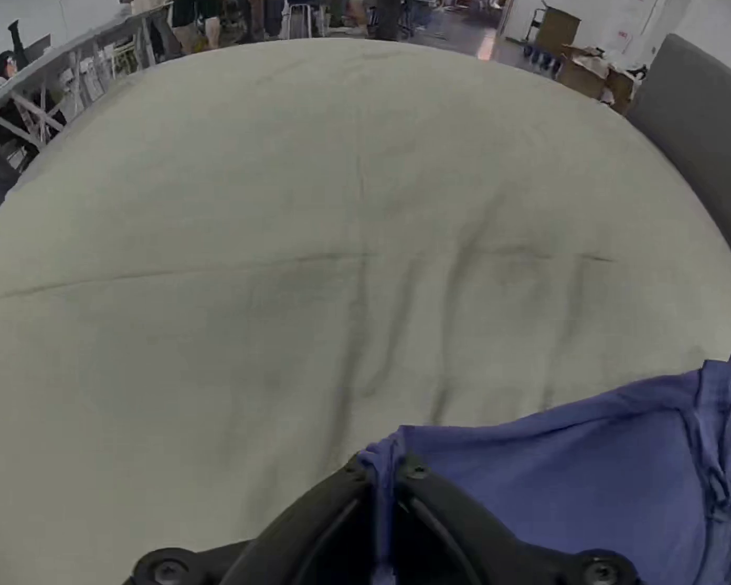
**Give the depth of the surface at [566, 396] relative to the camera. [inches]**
8 inches

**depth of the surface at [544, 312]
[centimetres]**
24 centimetres

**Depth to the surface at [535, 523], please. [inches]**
5 inches

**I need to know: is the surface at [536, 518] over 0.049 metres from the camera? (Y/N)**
Y

